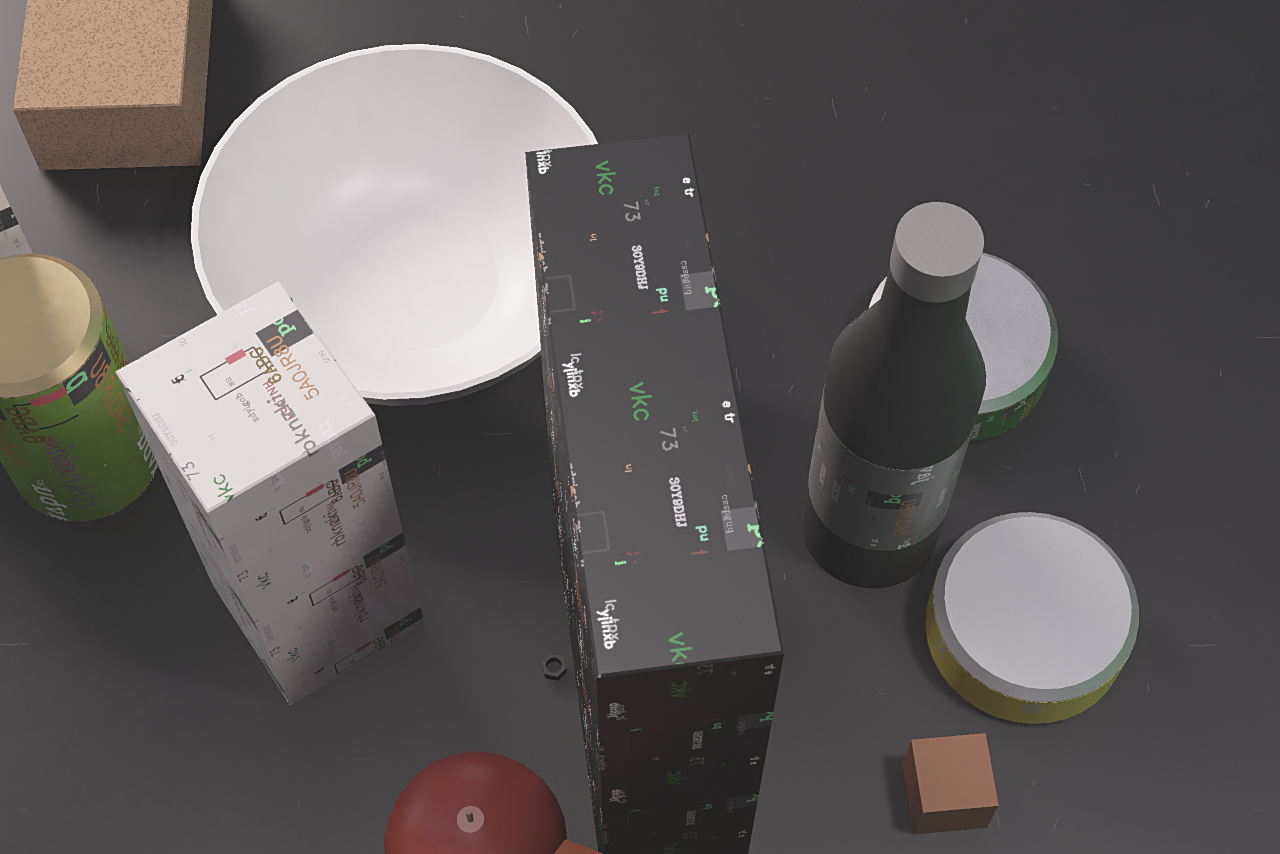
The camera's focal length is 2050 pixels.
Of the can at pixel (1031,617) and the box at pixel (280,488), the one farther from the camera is the can.
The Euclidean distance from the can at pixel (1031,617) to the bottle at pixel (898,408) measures 0.140m.
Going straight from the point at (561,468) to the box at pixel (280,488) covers 0.101m.
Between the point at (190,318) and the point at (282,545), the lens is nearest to the point at (282,545).
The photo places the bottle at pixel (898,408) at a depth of 0.754m.
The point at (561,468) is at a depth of 0.685m.
